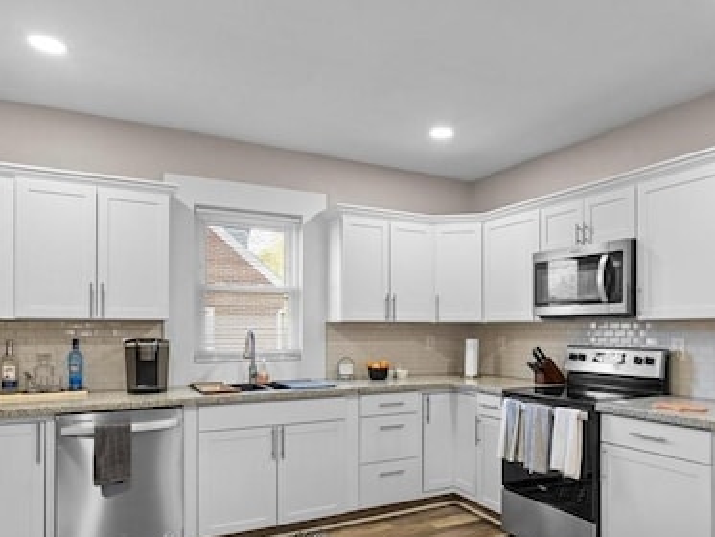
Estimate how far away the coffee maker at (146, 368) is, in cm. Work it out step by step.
Opposite edges: (145, 336), (145, 393)
Real span: about 35.5 cm
Span in the image = 393 - 336 = 57 px
Focal length: about 590 px
Depth = focal length * real span / span in the image = 590 * 35.5 / 57 = 367.5 cm
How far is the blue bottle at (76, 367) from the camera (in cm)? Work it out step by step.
Opposite edges: (75, 336), (75, 391)
Real span: about 33.9 cm
Span in the image = 391 - 336 = 55 px
Depth = focal length * real span / span in the image = 590 * 33.9 / 55 = 363.7 cm
